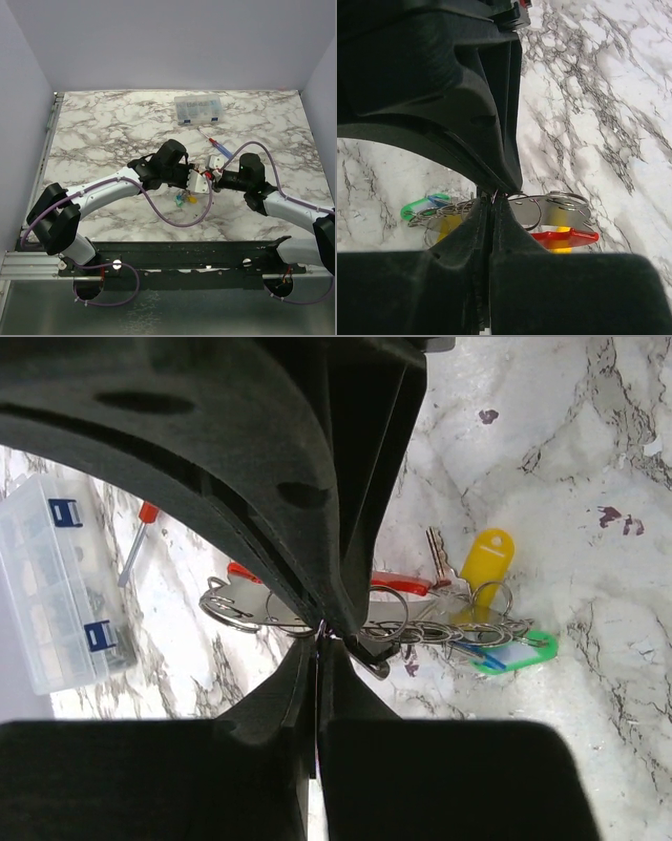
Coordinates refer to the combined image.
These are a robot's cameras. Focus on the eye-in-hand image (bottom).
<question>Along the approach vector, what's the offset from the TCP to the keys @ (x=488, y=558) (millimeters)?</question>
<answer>78 millimeters.</answer>
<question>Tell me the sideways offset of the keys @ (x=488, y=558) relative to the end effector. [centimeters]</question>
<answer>Right 9 centimeters.</answer>
